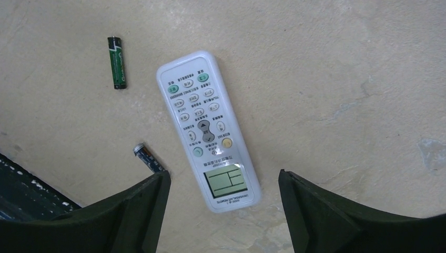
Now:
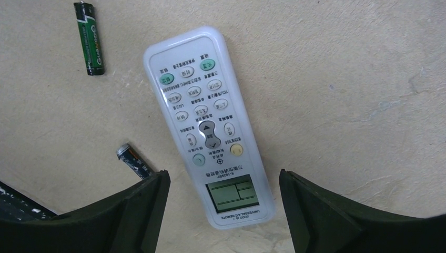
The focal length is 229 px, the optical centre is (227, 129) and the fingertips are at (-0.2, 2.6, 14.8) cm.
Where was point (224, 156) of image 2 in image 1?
[217, 148]
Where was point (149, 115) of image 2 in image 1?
[159, 120]
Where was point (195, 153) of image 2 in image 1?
[195, 146]
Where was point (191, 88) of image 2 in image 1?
[191, 95]
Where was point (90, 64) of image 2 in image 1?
[116, 81]
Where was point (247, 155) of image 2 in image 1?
[236, 147]
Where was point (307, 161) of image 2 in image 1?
[287, 154]
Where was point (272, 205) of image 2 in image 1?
[258, 190]
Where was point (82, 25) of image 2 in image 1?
[112, 52]
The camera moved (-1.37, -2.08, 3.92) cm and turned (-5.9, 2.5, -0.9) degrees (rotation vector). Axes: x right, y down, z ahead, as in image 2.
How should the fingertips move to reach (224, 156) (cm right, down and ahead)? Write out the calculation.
In image 1: (217, 148)
Lens distortion: small
With the camera's turn undone = (217, 148) rotated by (5.9, -2.5, 0.9) degrees = (207, 124)
Shift in y = 124 - 156 = -32 px
Pixels from centre = 124 - 129 = -5 px
Depth = (focal length * move down - pixels from centre * move ahead) / shift = (229 * (-2.08) - (-5) * 3.92) / (-32) = (-476.32 - (-19.6)) / (-32) = -456.72 / (-32) = 14.3 cm
Right of the camera = (x - centre x) * depth / focal length = (224 - 227) * 14.3 / 229 = -0.2 cm
Down from the camera = (y - centre y) * depth / focal length = (156 - 129) * 14.3 / 229 = 1.7 cm
From the fingertips = (right, down, depth) - fingertips = (-0.2, 1.7, 14.3) - (-0.2, 2.6, 14.8) = (0.0, -0.9, -0.5) cm
Would closing now pinch that exact spot? maybe
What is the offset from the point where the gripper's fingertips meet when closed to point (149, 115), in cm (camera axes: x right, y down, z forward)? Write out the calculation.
In image 1: (159, 120)
Lens distortion: small
With the camera's turn undone = (159, 120) rotated by (5.9, -2.5, 0.9) degrees = (148, 95)
Shift in y = 95 - 115 = -20 px
Pixels from centre = 95 - 129 = -34 px
Depth = (focal length * move down - pixels from centre * move ahead) / shift = (229 * (-2.08) - (-34) * 3.92) / (-20) = (-476.32 - (-133.28)) / (-20) = -343.04 / (-20) = 17.2 cm
Right of the camera = (x - centre x) * depth / focal length = (149 - 227) * 17.2 / 229 = -5.9 cm
Down from the camera = (y - centre y) * depth / focal length = (115 - 129) * 17.2 / 229 = -1.1 cm
From the fingertips = (right, down, depth) - fingertips = (-5.9, -1.1, 17.2) - (-0.2, 2.6, 14.8) = (-5.7, -3.7, 2.4) cm
Would closing now pinch that exact spot? no
